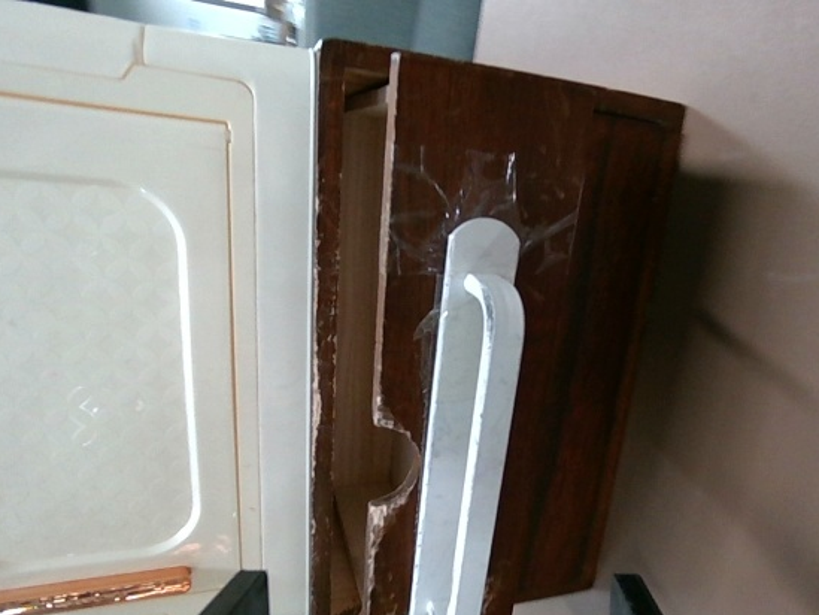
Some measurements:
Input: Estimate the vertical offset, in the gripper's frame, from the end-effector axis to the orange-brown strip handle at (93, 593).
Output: 4.1 in down.
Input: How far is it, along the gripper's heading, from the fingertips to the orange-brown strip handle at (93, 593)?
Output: 5.9 in.
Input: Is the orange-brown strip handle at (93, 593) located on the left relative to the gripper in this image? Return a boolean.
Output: True
